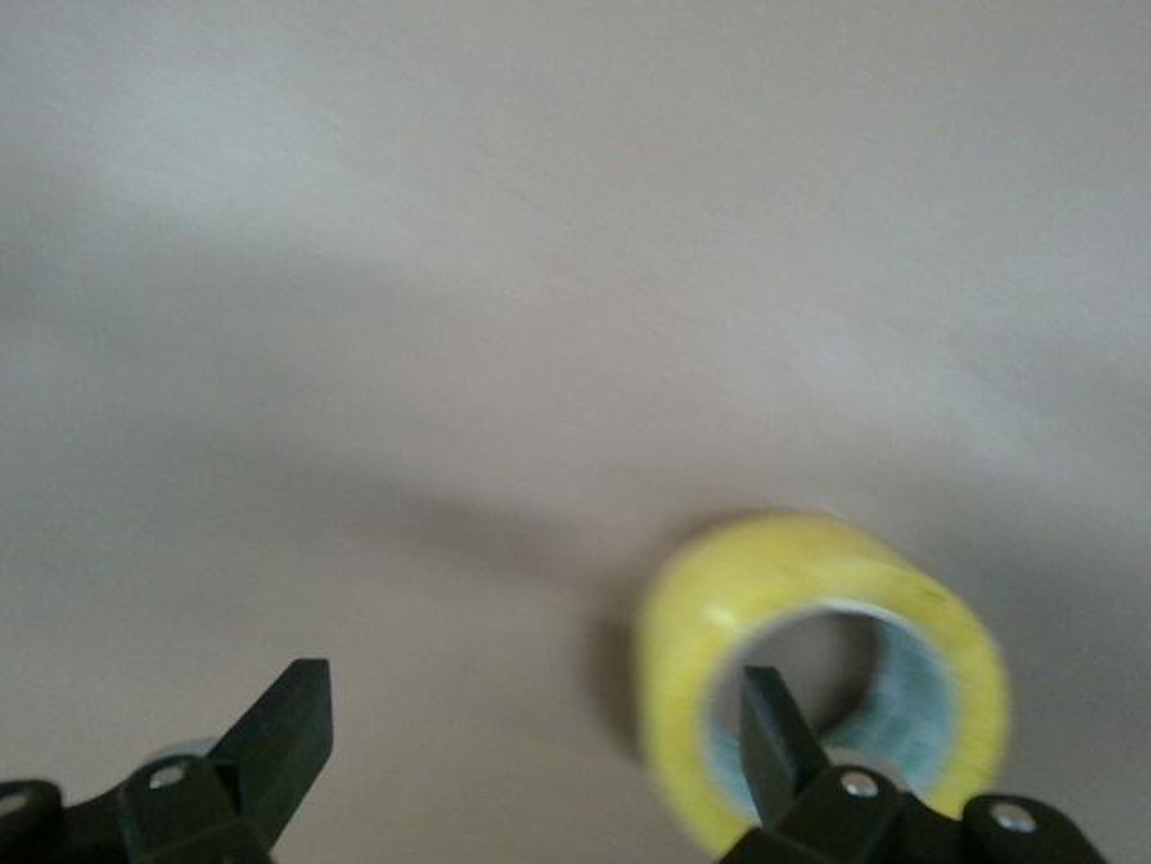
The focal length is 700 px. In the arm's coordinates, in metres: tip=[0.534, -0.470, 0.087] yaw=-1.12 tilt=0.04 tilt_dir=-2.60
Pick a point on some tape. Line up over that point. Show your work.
Tape: pixel (928, 719)
Spot straight below the gripper: (552, 577)
Error right in the image ≈ 0.126 m
Error up in the image ≈ -0.042 m
Image right, in the arm's axes = (cos(yaw), sin(yaw)) = (cos(-1.12), sin(-1.12)) = (0.436, -0.900)
Image up, in the arm's axes = (-sin(yaw), cos(yaw)) = (0.900, 0.436)
Move = error right × image right + error up × image up = 0.126 × (0.436, -0.900) + (-0.042) × (0.900, 0.436) = (0.017, -0.132) m
Goal = tip + move = (0.534, -0.470) + (0.017, -0.132) = (0.551, -0.602) m
Distance to move = √(0.017² + (-0.132)²) = 0.133 m
Lined up before the move (within 0.02 m)? 0.133 ≥ 0.02, so no
